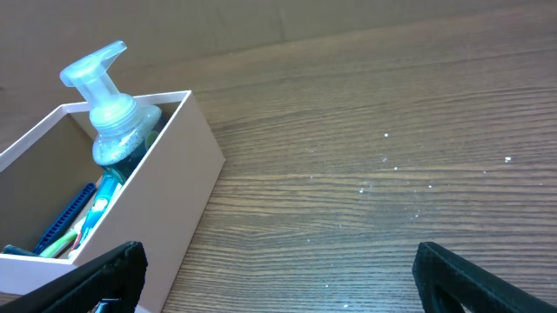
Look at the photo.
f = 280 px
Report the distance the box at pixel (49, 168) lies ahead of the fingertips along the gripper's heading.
215 mm.
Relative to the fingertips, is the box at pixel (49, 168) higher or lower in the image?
Higher.
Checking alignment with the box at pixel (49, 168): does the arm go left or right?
Left.
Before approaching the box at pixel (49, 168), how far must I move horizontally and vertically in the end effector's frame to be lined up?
Left: 265 mm, down: 77 mm.
